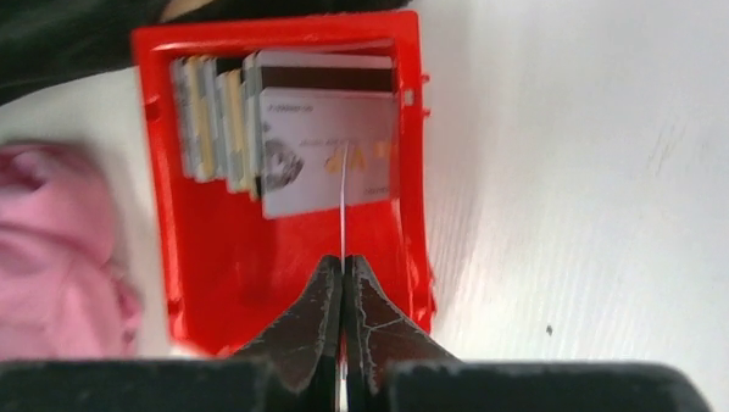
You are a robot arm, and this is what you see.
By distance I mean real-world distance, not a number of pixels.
What distance is there between point column 613, row 78 and point column 76, row 27? Tell me briefly. Answer: Around 26.8cm, point to point.
Which is closer: point column 689, row 269, point column 6, row 187? Answer in a sentence. Answer: Point column 6, row 187 sits closer.
what depth is point column 76, row 27 at
Answer in a sentence. Answer: I'd say 22.0cm.
Please report the distance between the lens and point column 31, row 260. Tell me briefly. Answer: 25.3cm or so.
What's the z-distance of point column 490, row 220 from the camera? Tell me briefly. Answer: Roughly 30.6cm from the viewpoint.
Point column 613, row 78 is how far from the camera? Answer in a sentence. Answer: Point column 613, row 78 sits about 29.0cm away.
Find the depth of point column 675, row 26. Tell me briefly. Answer: Maybe 28.4cm.
